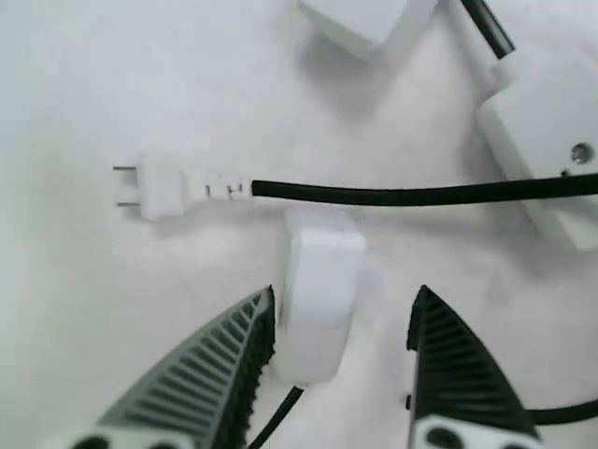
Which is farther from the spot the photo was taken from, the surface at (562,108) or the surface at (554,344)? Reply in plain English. Probably the surface at (554,344).
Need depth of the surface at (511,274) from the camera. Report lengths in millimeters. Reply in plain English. Maybe 123 millimetres.
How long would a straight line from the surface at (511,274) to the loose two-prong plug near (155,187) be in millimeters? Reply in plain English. Straight line: 106 millimetres.
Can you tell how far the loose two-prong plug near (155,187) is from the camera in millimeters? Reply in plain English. It's roughly 125 millimetres from the lens.
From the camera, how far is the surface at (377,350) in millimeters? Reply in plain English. About 133 millimetres from the camera.
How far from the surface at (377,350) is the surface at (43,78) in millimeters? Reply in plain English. Looks like 131 millimetres.
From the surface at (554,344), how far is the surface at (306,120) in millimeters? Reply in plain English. Roughly 99 millimetres.
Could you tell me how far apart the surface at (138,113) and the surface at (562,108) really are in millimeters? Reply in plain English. Best guess: 113 millimetres.
